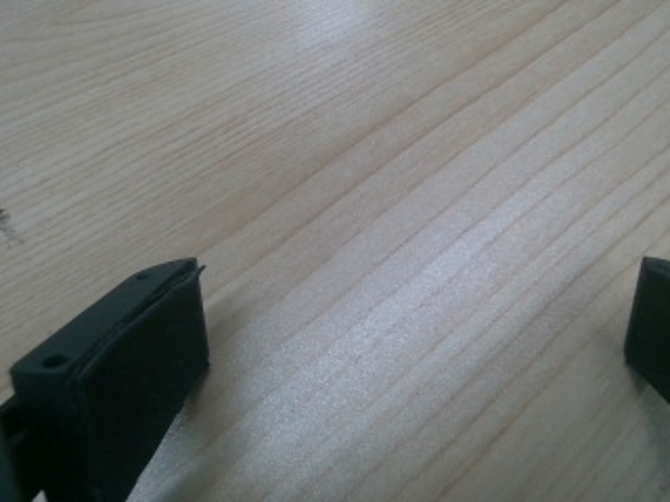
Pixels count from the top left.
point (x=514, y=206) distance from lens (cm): 11
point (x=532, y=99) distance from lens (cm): 13
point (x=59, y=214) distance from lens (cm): 12
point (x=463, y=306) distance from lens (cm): 10
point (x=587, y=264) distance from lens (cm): 10
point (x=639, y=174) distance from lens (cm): 11
